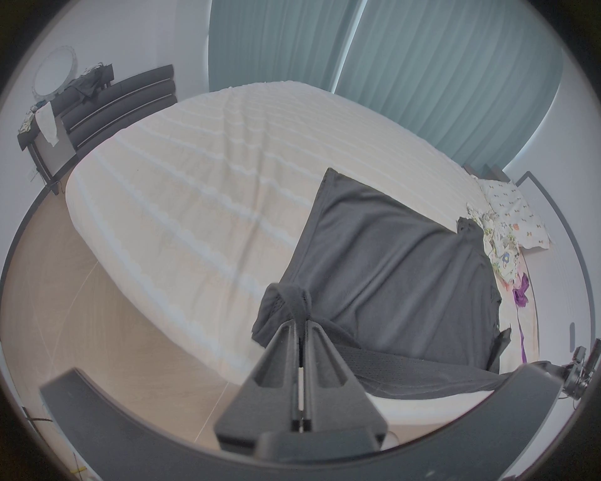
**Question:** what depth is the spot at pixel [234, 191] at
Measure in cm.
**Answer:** Looks like 23.8 cm.

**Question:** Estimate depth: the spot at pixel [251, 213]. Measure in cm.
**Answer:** It's roughly 22.2 cm from the lens.

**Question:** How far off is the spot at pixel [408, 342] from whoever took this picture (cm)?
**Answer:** I'd estimate 16.7 cm.

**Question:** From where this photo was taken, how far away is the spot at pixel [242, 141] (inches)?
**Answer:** Around 12.4 in.

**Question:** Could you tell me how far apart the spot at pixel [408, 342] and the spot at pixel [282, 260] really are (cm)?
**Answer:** Close to 19.9 cm.

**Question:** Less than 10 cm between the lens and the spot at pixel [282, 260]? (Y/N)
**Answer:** N.

